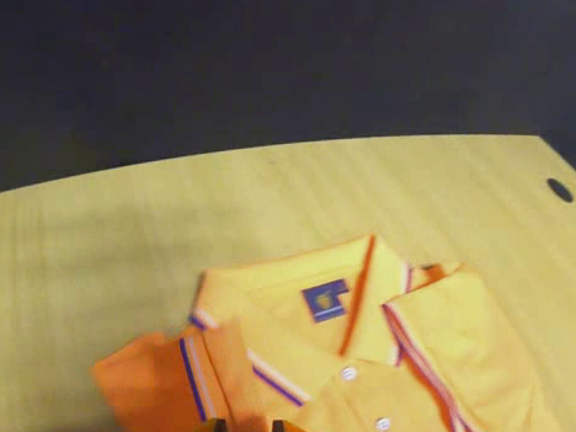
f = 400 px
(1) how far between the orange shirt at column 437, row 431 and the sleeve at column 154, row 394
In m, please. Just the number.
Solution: 0.207
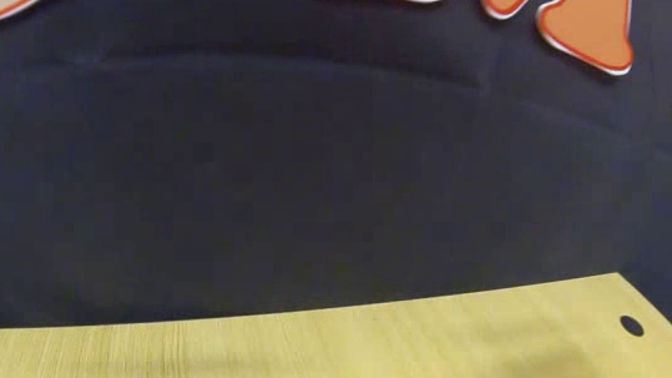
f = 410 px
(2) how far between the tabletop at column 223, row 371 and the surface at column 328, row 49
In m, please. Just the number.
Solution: 0.351
